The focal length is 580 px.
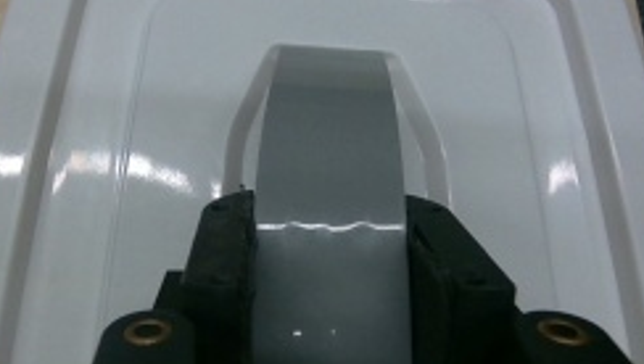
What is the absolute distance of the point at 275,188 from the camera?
0.094 metres

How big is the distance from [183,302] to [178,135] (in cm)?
7.5

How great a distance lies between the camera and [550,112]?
0.550ft

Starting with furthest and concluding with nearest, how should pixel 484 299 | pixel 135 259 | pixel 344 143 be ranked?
pixel 135 259 → pixel 344 143 → pixel 484 299

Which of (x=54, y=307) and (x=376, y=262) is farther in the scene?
(x=54, y=307)

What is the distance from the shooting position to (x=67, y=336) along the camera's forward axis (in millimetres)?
119

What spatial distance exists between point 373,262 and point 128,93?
0.288 ft

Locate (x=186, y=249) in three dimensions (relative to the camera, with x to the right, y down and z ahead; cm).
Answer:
(-3.1, 1.6, 12.9)

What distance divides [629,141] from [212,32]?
4.68 inches

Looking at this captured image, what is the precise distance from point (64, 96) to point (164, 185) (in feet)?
0.122

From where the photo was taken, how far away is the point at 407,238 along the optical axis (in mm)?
91

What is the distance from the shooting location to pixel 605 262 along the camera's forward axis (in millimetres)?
153

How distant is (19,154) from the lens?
0.134 m

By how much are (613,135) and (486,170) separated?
3.8cm

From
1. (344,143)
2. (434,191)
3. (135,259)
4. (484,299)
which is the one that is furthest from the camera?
(434,191)

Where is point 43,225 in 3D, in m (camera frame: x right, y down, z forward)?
(-0.065, 0.010, 0.129)

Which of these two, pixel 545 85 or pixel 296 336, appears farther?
pixel 545 85

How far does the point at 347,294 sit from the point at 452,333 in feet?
0.057

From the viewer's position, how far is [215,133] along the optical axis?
0.143 meters

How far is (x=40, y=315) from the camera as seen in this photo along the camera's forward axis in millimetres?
120

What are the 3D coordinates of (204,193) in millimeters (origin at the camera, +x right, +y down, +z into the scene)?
(-28, 3, 136)

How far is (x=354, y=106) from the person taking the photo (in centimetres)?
11.3

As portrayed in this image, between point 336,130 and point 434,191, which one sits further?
point 434,191
